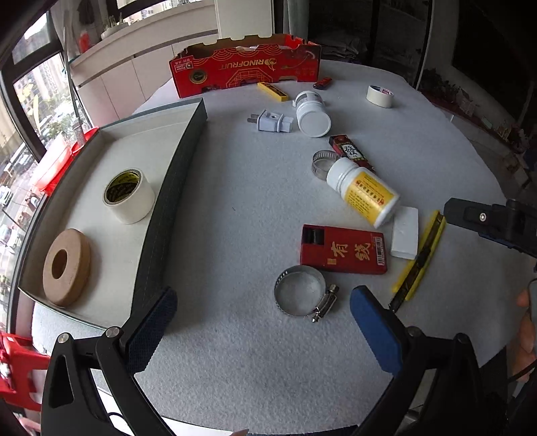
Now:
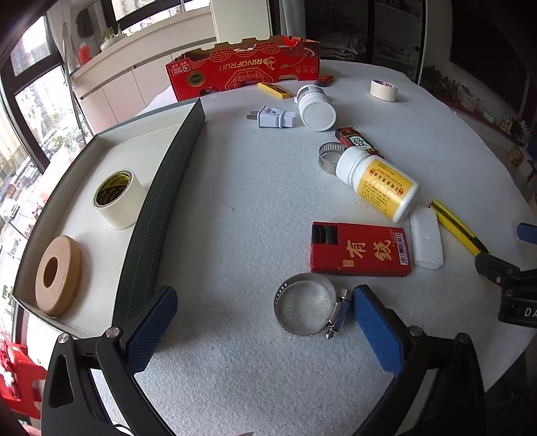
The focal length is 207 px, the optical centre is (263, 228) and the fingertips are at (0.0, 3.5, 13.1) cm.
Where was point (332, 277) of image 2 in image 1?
[318, 271]
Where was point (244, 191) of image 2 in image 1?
[243, 192]
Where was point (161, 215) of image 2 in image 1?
[170, 214]
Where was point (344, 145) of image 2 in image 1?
[336, 153]
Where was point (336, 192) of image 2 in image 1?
[325, 197]
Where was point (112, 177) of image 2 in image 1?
[121, 175]
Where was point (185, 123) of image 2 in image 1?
[190, 124]
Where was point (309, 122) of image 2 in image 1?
[306, 129]
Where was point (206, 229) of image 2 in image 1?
[209, 227]
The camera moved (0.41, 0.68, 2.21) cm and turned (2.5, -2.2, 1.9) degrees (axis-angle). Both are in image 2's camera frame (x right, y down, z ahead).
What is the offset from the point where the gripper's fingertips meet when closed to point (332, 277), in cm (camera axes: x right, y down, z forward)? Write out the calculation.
In image 1: (318, 271)
Lens distortion: small
Corrected for the turn = (318, 271) rotated by (-2.5, 2.2, -1.9) degrees = (329, 279)
Parallax in x = 329 - 332 = -3 px, too small to triangulate
Estimated depth ≈ 11.9 cm
Right of the camera ≈ 4.2 cm
Down from the camera ≈ 3.0 cm
From the fingertips = (right, down, depth) - fingertips = (4.2, 3.0, 11.9) - (0.0, 3.5, 13.1) = (4.2, -0.5, -1.2) cm
Between the fingers? maybe
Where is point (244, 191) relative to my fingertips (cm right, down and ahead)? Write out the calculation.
In image 1: (243, 192)
Lens distortion: too large to triangulate
Estimated depth ≈ 16.6 cm
Right of the camera ≈ -1.6 cm
Down from the camera ≈ -3.1 cm
From the fingertips = (right, down, depth) - fingertips = (-1.6, -3.1, 16.6) - (0.0, 3.5, 13.1) = (-1.6, -6.6, 3.5) cm
Between the fingers? no
